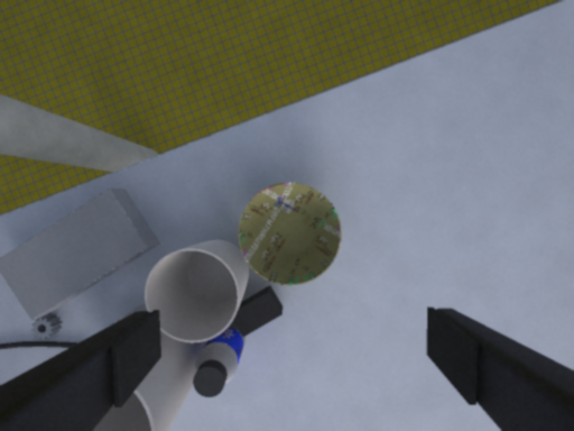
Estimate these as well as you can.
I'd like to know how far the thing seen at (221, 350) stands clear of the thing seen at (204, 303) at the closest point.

roughly 23 mm

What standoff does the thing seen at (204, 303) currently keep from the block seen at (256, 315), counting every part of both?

roughly 7 mm

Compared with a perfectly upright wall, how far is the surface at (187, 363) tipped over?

roughly 0 deg

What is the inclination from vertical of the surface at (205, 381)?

roughly 90 deg

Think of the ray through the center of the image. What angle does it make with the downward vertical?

roughly 3 deg

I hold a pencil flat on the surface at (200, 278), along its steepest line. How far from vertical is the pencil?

roughly 90 deg

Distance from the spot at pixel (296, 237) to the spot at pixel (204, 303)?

roughly 134 mm

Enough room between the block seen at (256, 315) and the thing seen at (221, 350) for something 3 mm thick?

yes

